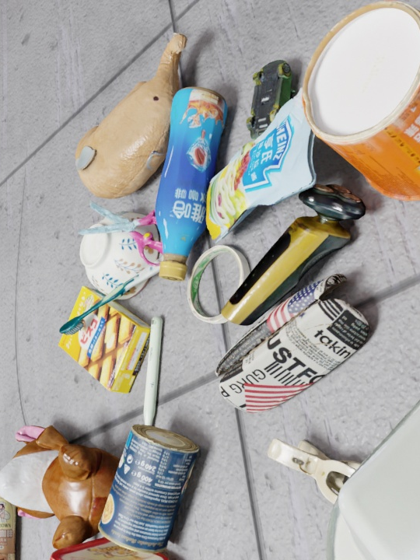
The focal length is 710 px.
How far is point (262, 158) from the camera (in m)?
0.690
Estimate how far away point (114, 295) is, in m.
0.851
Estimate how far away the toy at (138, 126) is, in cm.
89.5
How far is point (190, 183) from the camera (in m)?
0.782
